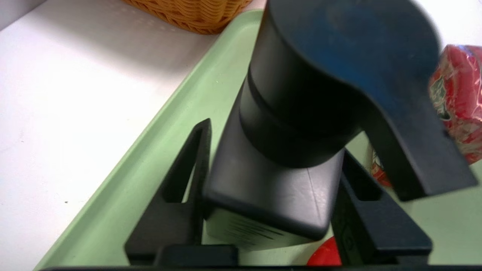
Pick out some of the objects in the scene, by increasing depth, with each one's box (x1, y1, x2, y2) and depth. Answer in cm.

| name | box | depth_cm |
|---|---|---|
| red plastic package | [372, 45, 482, 186] | 11.0 |
| red round object | [307, 236, 342, 266] | 13.1 |
| green tray | [35, 11, 482, 270] | 14.2 |

